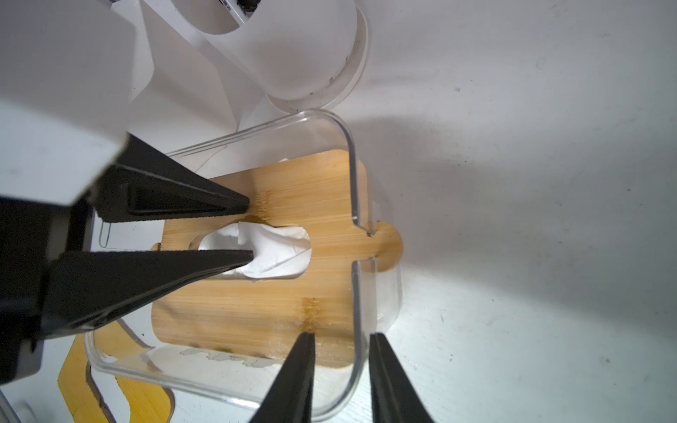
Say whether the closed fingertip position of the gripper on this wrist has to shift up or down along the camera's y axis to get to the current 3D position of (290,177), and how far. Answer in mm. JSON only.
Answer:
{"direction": "up", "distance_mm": 67}

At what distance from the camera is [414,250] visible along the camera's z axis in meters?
0.18

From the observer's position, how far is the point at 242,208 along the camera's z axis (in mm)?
139

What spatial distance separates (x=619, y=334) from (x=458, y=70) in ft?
0.64

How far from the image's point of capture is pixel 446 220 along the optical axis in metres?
0.18

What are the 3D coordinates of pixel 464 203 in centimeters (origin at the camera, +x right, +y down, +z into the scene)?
(9.3, -0.4, 17.7)

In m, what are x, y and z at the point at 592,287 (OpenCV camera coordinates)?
(0.152, 0.044, 0.143)

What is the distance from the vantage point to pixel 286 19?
0.15m

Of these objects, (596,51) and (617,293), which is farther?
(596,51)

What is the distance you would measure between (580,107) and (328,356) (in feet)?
0.71

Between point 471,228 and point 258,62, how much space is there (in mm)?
192

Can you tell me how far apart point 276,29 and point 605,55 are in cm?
22.1

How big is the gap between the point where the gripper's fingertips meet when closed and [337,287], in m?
0.02

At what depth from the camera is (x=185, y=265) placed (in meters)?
0.10

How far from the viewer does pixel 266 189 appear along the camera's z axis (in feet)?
0.45

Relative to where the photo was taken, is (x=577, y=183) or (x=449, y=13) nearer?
(x=577, y=183)

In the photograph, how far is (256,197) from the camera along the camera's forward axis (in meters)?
0.14

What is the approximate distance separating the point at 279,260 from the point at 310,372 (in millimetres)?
56

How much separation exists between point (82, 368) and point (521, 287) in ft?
1.67

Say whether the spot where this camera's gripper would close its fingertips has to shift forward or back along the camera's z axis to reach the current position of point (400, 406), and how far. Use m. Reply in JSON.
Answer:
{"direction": "back", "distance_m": 0.035}

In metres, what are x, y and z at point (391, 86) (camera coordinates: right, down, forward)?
(0.047, -0.104, 0.216)

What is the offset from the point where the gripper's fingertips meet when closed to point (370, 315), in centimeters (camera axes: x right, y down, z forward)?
(1.2, -1.0, 0.2)

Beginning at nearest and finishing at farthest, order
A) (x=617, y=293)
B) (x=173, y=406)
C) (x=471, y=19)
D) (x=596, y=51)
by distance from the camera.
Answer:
(x=617, y=293) < (x=596, y=51) < (x=471, y=19) < (x=173, y=406)

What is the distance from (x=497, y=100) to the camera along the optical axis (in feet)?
0.59

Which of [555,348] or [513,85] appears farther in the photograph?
[513,85]

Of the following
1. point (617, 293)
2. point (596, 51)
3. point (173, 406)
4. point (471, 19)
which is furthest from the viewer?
point (173, 406)

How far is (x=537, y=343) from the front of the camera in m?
0.15
